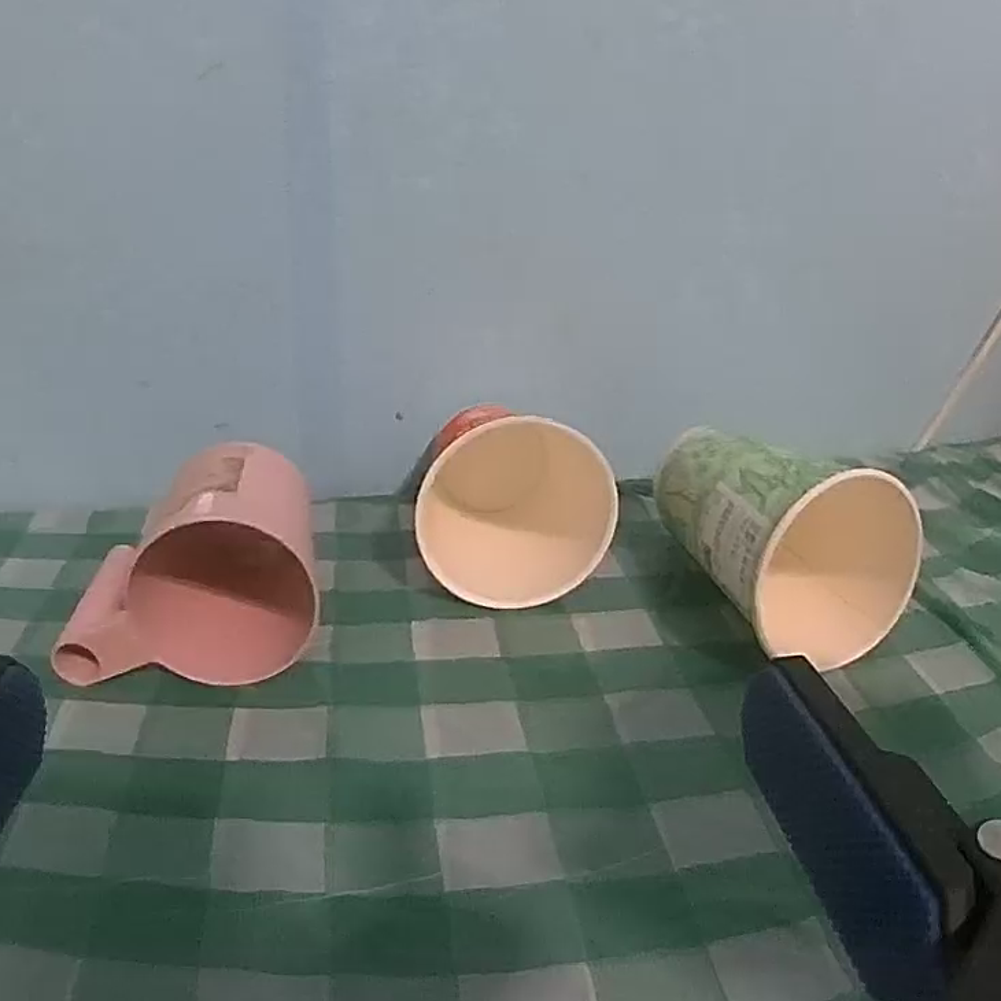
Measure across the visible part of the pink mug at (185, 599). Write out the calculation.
Physical size ~ 9.0 cm
Edge pixels: (185, 462), (185, 678)
Apparent size = 678 - 462 = 216 px
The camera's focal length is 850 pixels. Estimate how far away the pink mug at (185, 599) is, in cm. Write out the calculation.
Distance from the camera = focal length * physical size / apparent size = 850 * 9.0 / 216 = 35.4 cm
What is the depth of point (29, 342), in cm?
43.7
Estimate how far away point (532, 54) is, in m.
0.414
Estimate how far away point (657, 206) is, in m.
0.447
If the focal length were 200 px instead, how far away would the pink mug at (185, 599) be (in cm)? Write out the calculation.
Distance from the camera = focal length * physical size / apparent size = 200 * 9.0 / 216 = 8.3 cm
